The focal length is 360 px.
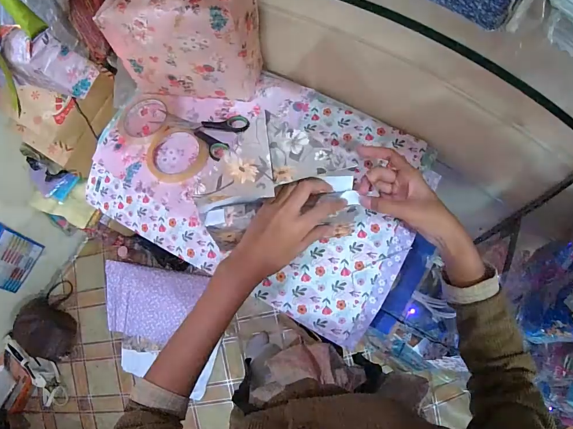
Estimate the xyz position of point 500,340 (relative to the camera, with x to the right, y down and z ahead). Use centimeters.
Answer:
(26.3, 14.9, 35.5)

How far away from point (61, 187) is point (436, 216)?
40.18 inches

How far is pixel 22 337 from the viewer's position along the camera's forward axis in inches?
46.64

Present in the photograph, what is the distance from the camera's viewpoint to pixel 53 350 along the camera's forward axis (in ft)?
4.060

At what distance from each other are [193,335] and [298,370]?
0.504ft

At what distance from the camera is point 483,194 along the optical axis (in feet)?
1.829

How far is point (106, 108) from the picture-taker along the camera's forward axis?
88.7 centimetres

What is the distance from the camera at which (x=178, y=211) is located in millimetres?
519

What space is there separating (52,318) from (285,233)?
4.817 ft

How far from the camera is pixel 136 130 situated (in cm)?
56.0

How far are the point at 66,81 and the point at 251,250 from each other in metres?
0.298

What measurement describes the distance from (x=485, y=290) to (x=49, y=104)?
1088 millimetres

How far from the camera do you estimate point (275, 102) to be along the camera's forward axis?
567mm

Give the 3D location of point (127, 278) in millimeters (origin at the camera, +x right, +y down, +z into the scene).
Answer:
(-636, 255, 1309)

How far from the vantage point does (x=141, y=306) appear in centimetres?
130.3

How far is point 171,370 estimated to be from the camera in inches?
14.69

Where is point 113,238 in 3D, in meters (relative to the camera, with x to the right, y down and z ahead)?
(-0.693, 0.091, 1.309)
